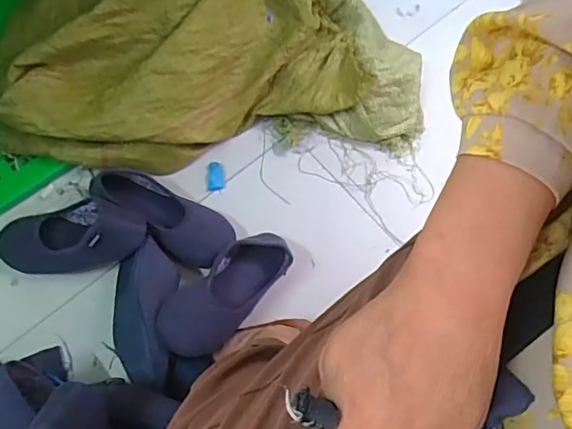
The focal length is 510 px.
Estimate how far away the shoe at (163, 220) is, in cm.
82.9
